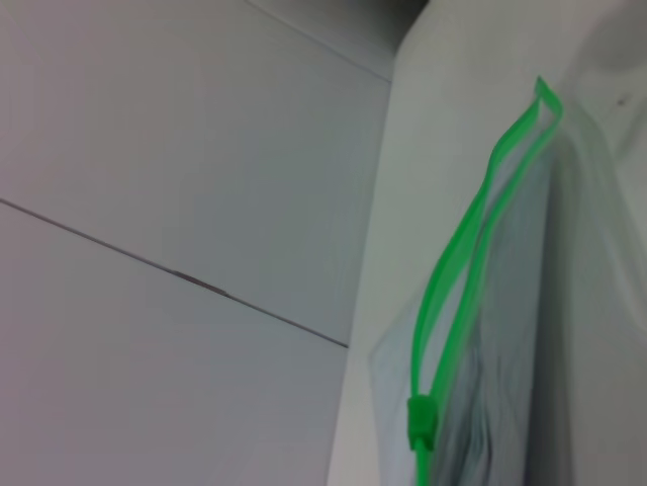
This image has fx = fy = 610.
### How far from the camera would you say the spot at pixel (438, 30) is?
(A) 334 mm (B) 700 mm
B

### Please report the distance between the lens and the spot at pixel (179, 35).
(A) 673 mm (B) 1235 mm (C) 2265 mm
A

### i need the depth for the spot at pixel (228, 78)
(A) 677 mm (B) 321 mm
A

